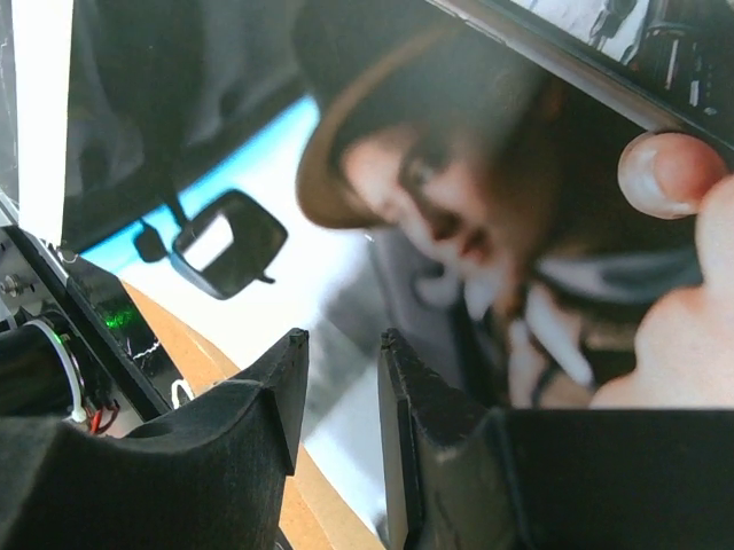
The camera sees the surface at (707, 320) at a depth of 9.9 centimeters.
The photo places the surface at (242, 39) at a depth of 15.1 centimeters.
Going straight from the surface at (255, 268) to the surface at (173, 350) covers 8.1 centimeters.
From the camera's viewpoint, the closer of the surface at (272, 387) and the surface at (389, 95) is the surface at (272, 387).
From the surface at (53, 68) to the surface at (242, 39) it is 11.9 centimeters.
The z-distance from the camera to the surface at (53, 68) is 21.5 centimeters.
The depth of the surface at (255, 268) is 17.6 centimeters.
The range from the camera to the surface at (173, 350) is 22.8 centimeters.
